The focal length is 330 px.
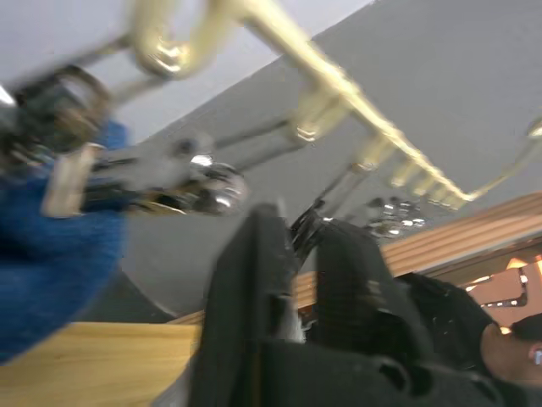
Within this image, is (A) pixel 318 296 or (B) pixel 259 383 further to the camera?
(A) pixel 318 296

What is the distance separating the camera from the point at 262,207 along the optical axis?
0.09 m

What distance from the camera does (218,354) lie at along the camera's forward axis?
6.3 centimetres

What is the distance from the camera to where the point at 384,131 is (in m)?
0.21

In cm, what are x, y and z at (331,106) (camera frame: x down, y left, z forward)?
(-4.5, -2.7, 15.4)

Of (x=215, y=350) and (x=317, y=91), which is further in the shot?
(x=317, y=91)

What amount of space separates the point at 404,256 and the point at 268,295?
420 mm

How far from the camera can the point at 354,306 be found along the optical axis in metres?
0.07

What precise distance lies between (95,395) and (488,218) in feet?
1.58

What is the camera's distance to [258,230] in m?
0.08

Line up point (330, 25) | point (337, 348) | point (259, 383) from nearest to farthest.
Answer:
1. point (259, 383)
2. point (337, 348)
3. point (330, 25)

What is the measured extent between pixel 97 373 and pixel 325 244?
9.42 inches

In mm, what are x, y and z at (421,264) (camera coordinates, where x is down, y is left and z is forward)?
(80, -196, 439)

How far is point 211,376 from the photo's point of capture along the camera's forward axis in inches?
2.42

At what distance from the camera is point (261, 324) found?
0.06 m

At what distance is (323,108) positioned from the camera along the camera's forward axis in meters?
0.16

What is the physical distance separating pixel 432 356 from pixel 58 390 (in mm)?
252

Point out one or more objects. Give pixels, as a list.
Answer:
- clip [212, 183]
